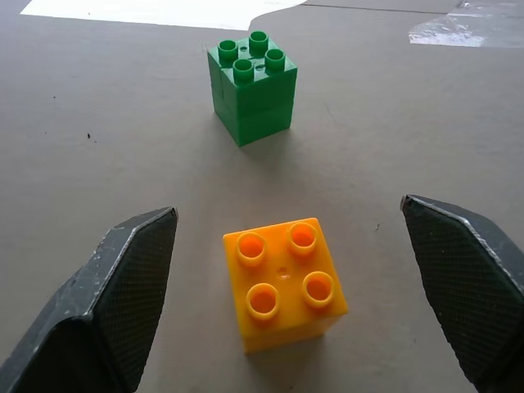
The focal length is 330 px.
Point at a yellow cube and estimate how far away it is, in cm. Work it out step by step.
Position in the image: (283, 282)
Edge pixels: (233, 294), (336, 273)
Size in pixels = √((336 - 233)² + (294 - 273)²) = 105 px
Actual size ≈ 2.8 cm
Depth = focal length × actual size / size in pixels = 330 × 2.8 / 105 = 8.8 cm
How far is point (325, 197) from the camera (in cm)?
13.4
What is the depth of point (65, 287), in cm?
6.0
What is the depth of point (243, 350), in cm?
10.2
